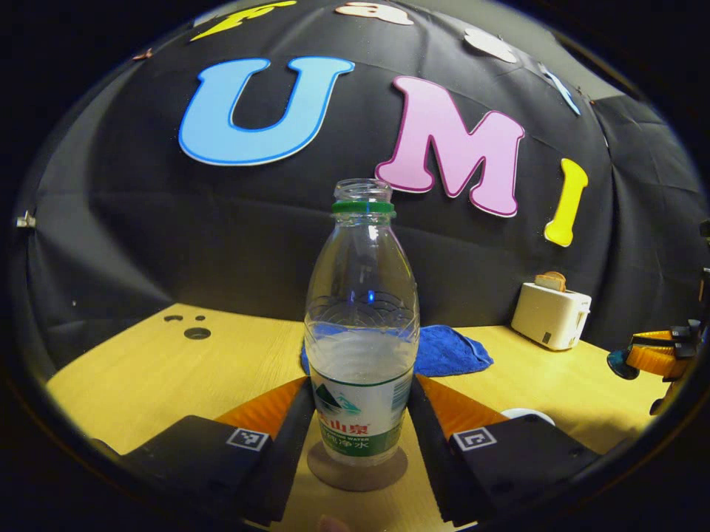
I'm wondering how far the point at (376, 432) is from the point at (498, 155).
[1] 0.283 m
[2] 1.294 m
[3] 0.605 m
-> [3] 0.605 m
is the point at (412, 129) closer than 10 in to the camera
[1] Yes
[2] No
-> [2] No
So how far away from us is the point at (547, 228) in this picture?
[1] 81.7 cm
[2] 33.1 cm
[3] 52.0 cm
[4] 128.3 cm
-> [3] 52.0 cm
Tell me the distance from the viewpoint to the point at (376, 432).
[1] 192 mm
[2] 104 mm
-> [2] 104 mm
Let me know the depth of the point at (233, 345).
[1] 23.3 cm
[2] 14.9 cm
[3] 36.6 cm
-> [3] 36.6 cm
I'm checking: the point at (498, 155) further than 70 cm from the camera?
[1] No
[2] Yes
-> [1] No
